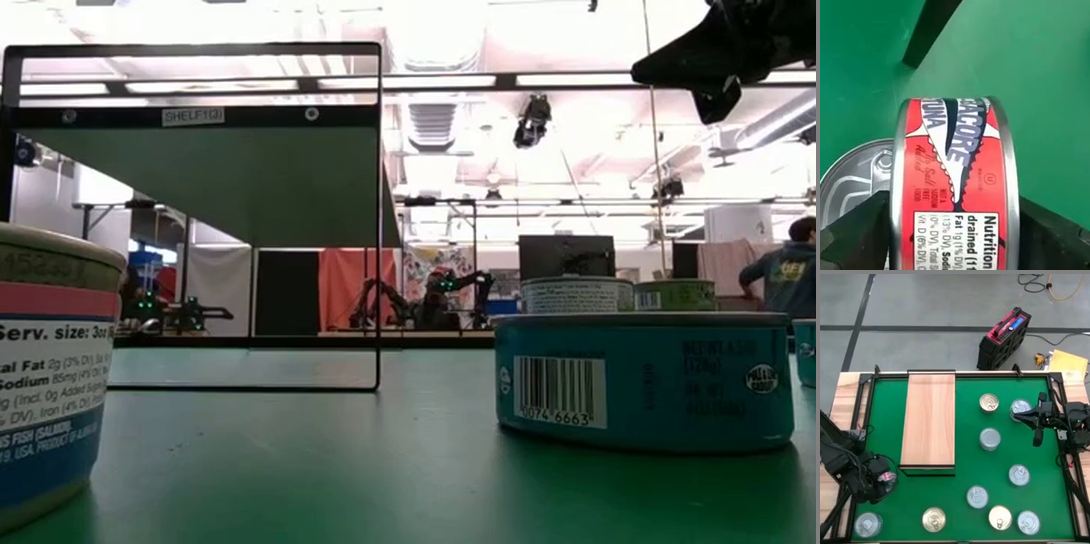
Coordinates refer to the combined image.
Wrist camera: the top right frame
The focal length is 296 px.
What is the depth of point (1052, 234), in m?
0.07
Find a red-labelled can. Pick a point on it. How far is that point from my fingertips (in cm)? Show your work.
Where the fingertips would meet: at (945, 202), depth ≈ 11.0 cm
Red-labelled can: at (953, 202), depth ≈ 7.6 cm
Forward = object depth − fingertip depth = 7.6 − 11.0 = -3.4 cm
Right of the fingertips ≈ -0.1 cm
Down from the fingertips ≈ -0.6 cm
Distance = √(forward² + right² + down²) = √((-3.4)² + (-0.1)² + (-0.6)²) = 3.5 cm
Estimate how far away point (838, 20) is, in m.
0.18
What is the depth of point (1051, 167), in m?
0.21
